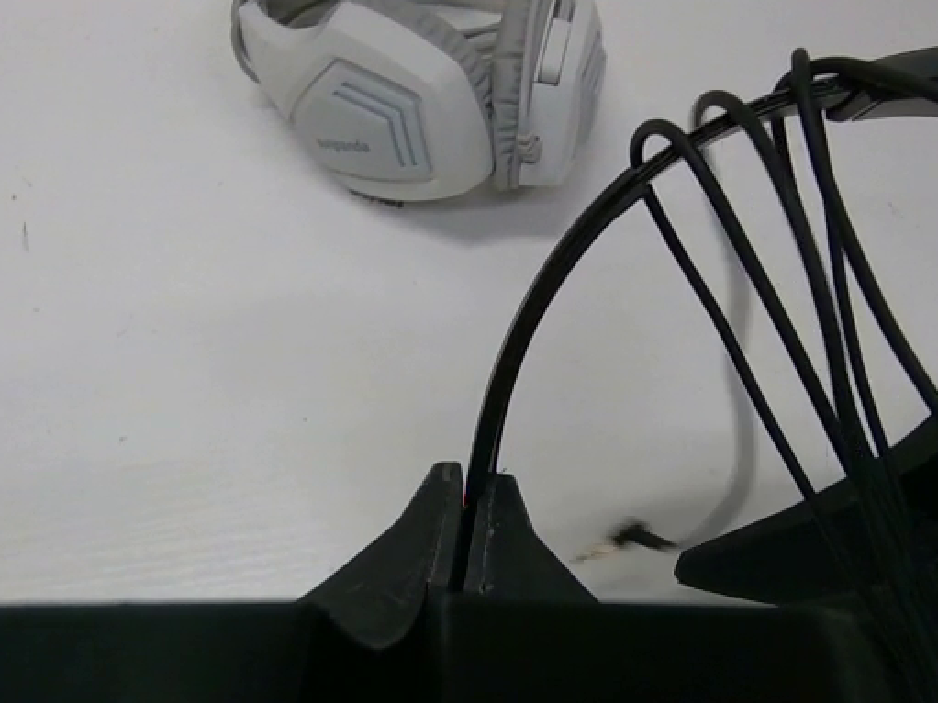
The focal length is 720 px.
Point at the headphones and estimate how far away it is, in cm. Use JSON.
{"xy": [432, 78], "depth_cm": 31.1}
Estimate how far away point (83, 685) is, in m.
0.032
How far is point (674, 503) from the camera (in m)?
0.343
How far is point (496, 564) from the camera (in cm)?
9.3
